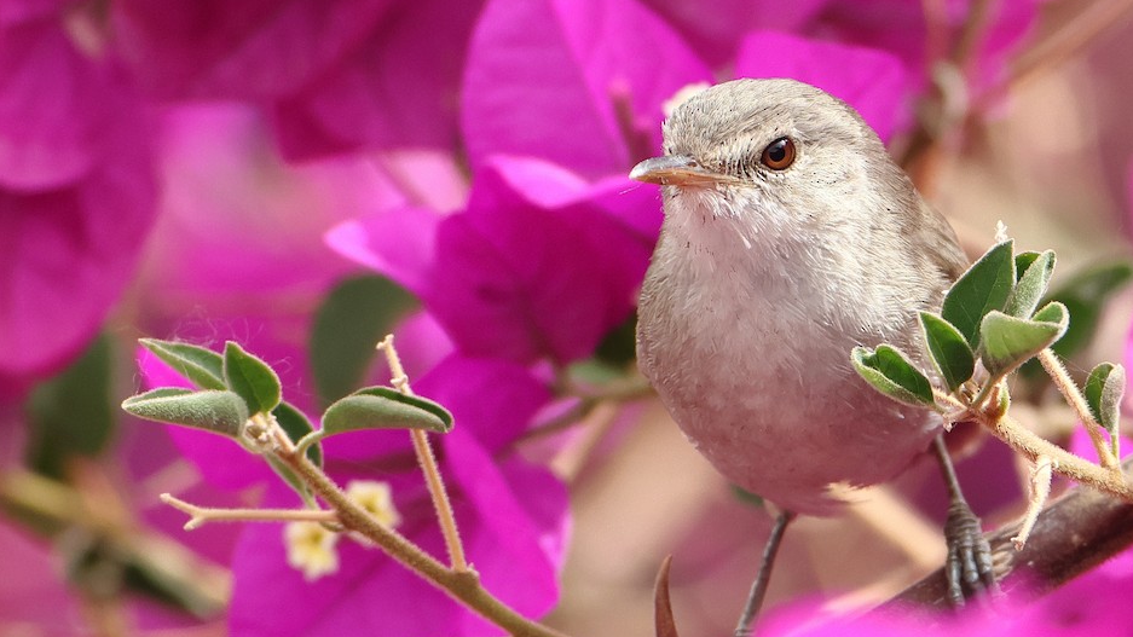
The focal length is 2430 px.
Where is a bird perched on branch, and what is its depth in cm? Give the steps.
Position in the image: (791, 297)
Endpoints: (735, 80), (957, 597)
Size in the image = sqrt((957 - 735)^2 + (597 - 80)^2) = 563 px
Physical size: about 7.6 cm
Depth = focal length * physical size / size in the image = 2430 * 7.6 / 563 = 32.8 cm
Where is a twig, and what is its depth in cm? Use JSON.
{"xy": [463, 583], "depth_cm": 27.9}
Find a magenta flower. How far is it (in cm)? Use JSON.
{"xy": [363, 583], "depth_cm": 32.6}
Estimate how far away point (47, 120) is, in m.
0.38
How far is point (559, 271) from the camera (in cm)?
33.6
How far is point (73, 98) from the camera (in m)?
0.38
